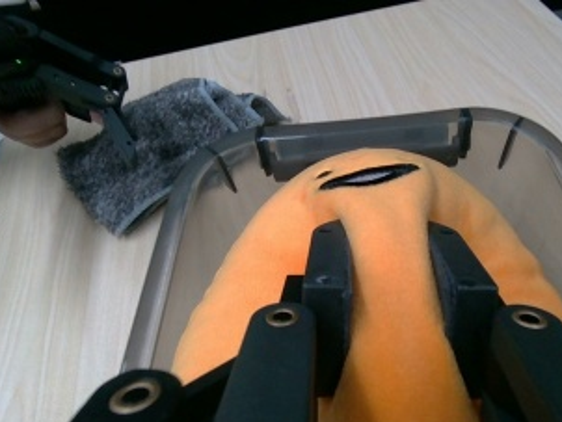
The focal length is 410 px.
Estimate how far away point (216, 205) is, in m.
0.181
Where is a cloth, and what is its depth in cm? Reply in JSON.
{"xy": [179, 118], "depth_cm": 33.2}
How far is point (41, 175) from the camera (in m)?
0.367
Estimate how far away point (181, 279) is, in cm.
14.9
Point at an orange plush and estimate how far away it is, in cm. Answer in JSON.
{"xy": [382, 190], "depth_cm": 12.1}
